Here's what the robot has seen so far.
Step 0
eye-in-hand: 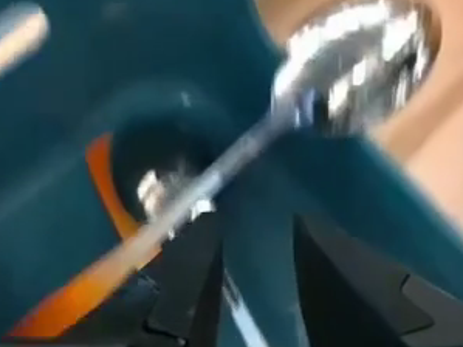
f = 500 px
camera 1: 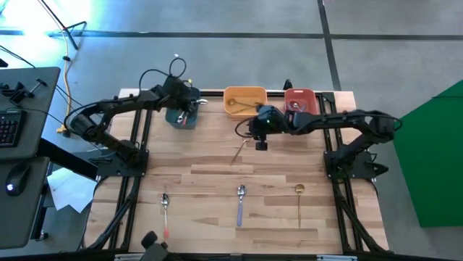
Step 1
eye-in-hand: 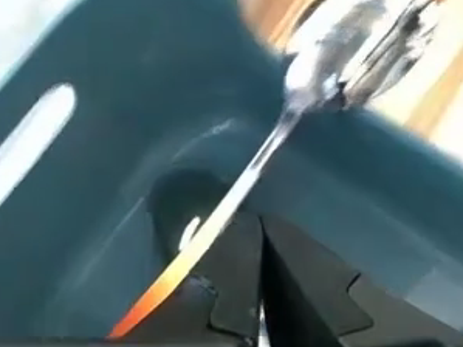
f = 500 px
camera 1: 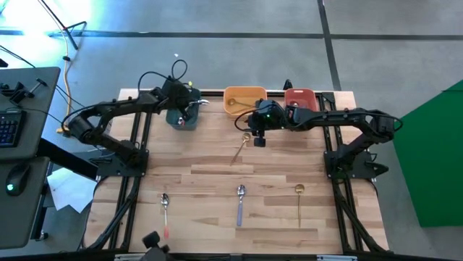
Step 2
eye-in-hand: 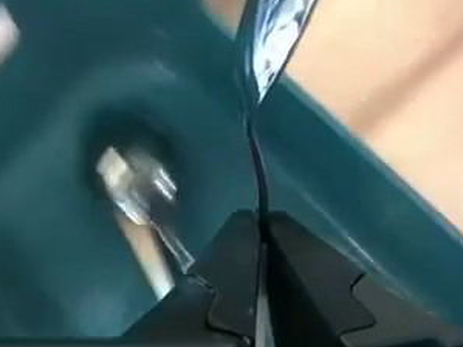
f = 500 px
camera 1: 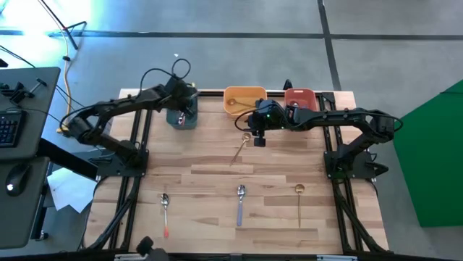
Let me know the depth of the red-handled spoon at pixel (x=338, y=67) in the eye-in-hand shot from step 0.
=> The red-handled spoon at pixel (x=338, y=67) in the eye-in-hand shot from step 0 is at a depth of 0.134 m.
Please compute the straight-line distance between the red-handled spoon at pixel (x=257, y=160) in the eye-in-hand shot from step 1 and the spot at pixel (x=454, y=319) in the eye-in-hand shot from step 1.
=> The distance of the red-handled spoon at pixel (x=257, y=160) in the eye-in-hand shot from step 1 from the spot at pixel (x=454, y=319) in the eye-in-hand shot from step 1 is about 0.078 m.
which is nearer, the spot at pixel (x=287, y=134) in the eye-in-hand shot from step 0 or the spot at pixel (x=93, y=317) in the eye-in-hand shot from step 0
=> Of the spot at pixel (x=287, y=134) in the eye-in-hand shot from step 0 and the spot at pixel (x=93, y=317) in the eye-in-hand shot from step 0, the lower depth value goes to the spot at pixel (x=93, y=317) in the eye-in-hand shot from step 0.
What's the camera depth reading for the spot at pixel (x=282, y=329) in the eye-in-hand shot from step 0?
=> From where the picture was taken, the spot at pixel (x=282, y=329) in the eye-in-hand shot from step 0 is about 0.159 m away.
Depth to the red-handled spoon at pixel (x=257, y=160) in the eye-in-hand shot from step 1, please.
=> Looking through the camera, the red-handled spoon at pixel (x=257, y=160) in the eye-in-hand shot from step 1 is about 0.153 m away.
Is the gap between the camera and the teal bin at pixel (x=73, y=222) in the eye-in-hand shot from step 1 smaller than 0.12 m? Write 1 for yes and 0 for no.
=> 0
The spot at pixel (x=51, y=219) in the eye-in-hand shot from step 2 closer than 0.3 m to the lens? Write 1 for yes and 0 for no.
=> 1
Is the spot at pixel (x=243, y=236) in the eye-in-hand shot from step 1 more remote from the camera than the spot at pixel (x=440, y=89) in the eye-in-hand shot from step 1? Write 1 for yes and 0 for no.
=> 0
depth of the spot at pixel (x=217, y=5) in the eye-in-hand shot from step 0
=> The depth of the spot at pixel (x=217, y=5) in the eye-in-hand shot from step 0 is 0.135 m.
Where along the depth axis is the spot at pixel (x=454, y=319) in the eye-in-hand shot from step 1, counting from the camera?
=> The distance from the camera to the spot at pixel (x=454, y=319) in the eye-in-hand shot from step 1 is 0.159 m.
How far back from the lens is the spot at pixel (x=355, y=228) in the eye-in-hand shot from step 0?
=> The spot at pixel (x=355, y=228) in the eye-in-hand shot from step 0 has a depth from the camera of 0.150 m.
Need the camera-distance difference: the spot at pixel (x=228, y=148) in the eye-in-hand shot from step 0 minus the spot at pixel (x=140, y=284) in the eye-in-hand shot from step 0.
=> Along the viewing axis, the spot at pixel (x=228, y=148) in the eye-in-hand shot from step 0 lies beyond the spot at pixel (x=140, y=284) in the eye-in-hand shot from step 0 by 0.096 m.
